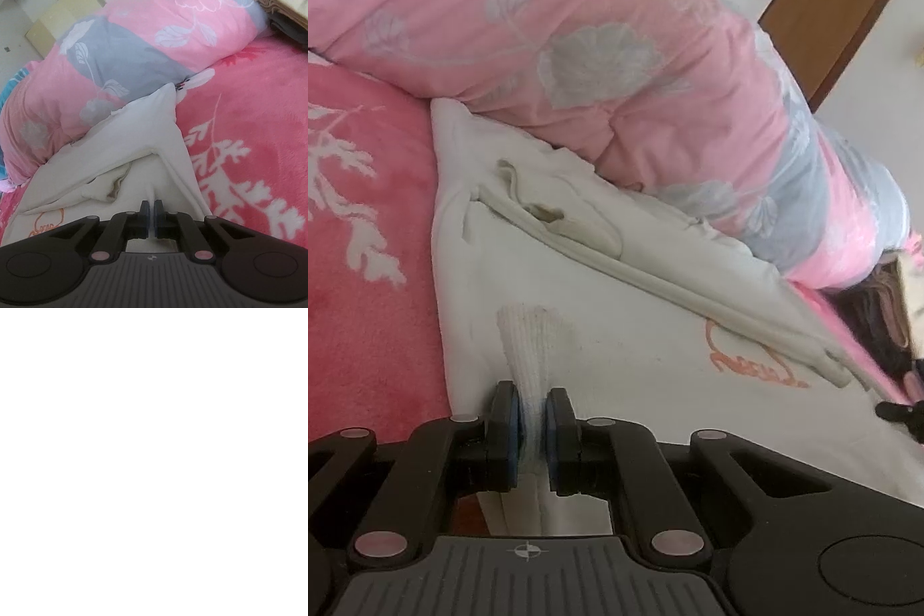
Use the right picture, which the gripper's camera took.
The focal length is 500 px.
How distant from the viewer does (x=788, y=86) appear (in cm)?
54.6

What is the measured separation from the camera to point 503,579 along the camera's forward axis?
0.055m

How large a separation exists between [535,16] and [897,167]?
194.2 centimetres

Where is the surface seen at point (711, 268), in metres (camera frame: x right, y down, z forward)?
(0.080, -0.032, 0.413)

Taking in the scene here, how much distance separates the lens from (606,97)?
439 mm

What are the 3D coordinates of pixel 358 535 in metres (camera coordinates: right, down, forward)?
(-0.035, 0.033, 0.058)

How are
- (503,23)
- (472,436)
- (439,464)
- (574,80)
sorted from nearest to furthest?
(439,464) → (472,436) → (503,23) → (574,80)

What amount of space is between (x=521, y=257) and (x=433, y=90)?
22.9cm

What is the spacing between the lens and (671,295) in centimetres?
32.1

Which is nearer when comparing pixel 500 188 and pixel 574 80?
pixel 500 188

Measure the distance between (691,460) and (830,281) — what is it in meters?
0.767

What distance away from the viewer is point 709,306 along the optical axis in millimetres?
341

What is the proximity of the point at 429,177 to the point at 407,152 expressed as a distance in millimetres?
29

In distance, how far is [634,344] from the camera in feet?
0.809

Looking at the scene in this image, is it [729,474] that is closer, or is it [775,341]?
[729,474]

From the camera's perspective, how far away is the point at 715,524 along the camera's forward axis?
0.273ft

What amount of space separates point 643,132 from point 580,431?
0.430 metres

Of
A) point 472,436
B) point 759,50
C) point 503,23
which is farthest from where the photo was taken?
point 759,50

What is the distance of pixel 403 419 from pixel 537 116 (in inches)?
14.40

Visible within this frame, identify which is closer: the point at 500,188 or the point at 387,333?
the point at 387,333

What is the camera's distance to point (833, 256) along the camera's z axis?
2.307 ft

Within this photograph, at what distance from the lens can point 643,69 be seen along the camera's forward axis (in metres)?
0.420

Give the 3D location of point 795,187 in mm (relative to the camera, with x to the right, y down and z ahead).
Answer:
(226, -143, 582)
